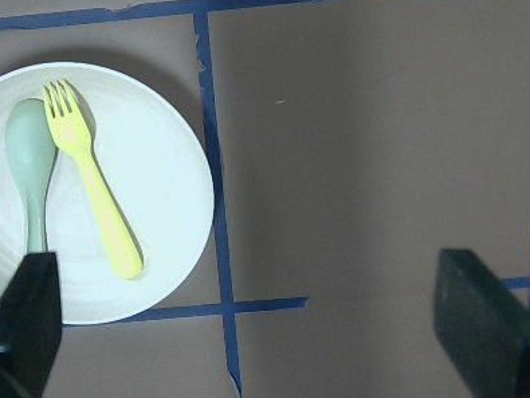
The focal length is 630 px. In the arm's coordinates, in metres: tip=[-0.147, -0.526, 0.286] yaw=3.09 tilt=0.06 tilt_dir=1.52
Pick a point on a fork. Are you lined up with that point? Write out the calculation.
Fork: pixel (93, 183)
Spot straight below the gripper: (226, 58)
Offset right in the image ≈ -0.098 m
Offset up in the image ≈ -0.087 m
Image right, in the arm's axes = (cos(yaw), sin(yaw)) = (cos(3.09), sin(3.09)) = (-0.999, 0.052)
Image up, in the arm's axes = (-sin(yaw), cos(yaw)) = (-0.052, -0.999)
Move = offset right × image right + offset up × image up = -0.098 × (-0.999, 0.052) + (-0.087) × (-0.052, -0.999) = (0.102, 0.082) m
New position = tip + move = (-0.147, -0.526) + (0.102, 0.082) = (-0.045, -0.444) m
Length of the move = √(0.102² + 0.082²) = 0.131 m
Lined up (within 0.02 m)? 0.131 ≥ 0.02, so no
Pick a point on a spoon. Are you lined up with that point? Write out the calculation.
Spoon: pixel (28, 164)
Spot straight below the gripper: (226, 58)
Offset right in the image ≈ -0.140 m
Offset up in the image ≈ -0.069 m
Image right, in the arm's axes = (cos(yaw), sin(yaw)) = (cos(3.09), sin(3.09)) = (-0.999, 0.052)
Image up, in the arm's axes = (-sin(yaw), cos(yaw)) = (-0.052, -0.999)
Move = offset right × image right + offset up × image up = -0.140 × (-0.999, 0.052) + (-0.069) × (-0.052, -0.999) = (0.143, 0.062) m
New position = tip + move = (-0.147, -0.526) + (0.143, 0.062) = (-0.004, -0.464) m
Length of the move = √(0.143² + 0.062²) = 0.156 m
Lined up (within 0.02 m)? 0.156 ≥ 0.02, so no
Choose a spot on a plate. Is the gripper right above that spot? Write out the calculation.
Plate: pixel (165, 183)
Spot straight below the gripper: (226, 58)
Offset right in the image ≈ -0.046 m
Offset up in the image ≈ -0.093 m
Image right, in the arm's axes = (cos(yaw), sin(yaw)) = (cos(3.09), sin(3.09)) = (-0.999, 0.052)
Image up, in the arm's axes = (-sin(yaw), cos(yaw)) = (-0.052, -0.999)
Move = offset right × image right + offset up × image up = -0.046 × (-0.999, 0.052) + (-0.093) × (-0.052, -0.999) = (0.051, 0.091) m
New position = tip + move = (-0.147, -0.526) + (0.051, 0.091) = (-0.096, -0.435) m
Length of the move = √(0.051² + 0.091²) = 0.104 m
Lined up (within 0.02 m)? 0.104 ≥ 0.02, so no
